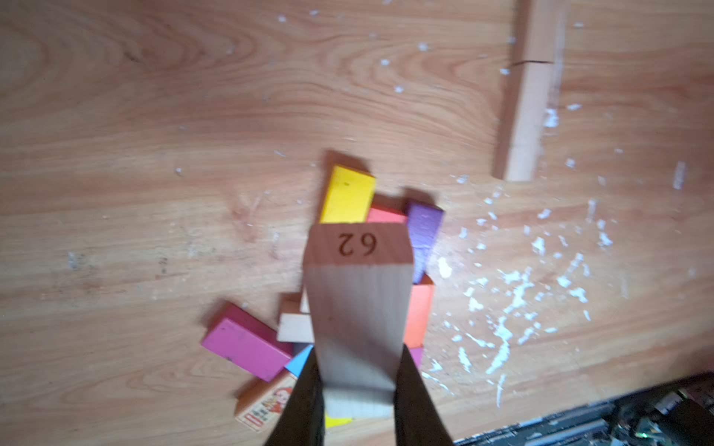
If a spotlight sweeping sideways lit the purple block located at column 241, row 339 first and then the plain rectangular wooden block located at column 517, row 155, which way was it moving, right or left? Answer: Right
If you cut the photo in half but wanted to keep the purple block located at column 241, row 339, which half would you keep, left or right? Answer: Left
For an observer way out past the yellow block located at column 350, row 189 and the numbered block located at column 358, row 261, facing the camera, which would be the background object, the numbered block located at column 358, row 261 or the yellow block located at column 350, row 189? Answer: The numbered block
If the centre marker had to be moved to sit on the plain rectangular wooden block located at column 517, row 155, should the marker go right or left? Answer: Right
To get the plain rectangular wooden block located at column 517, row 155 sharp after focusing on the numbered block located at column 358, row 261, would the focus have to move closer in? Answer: No
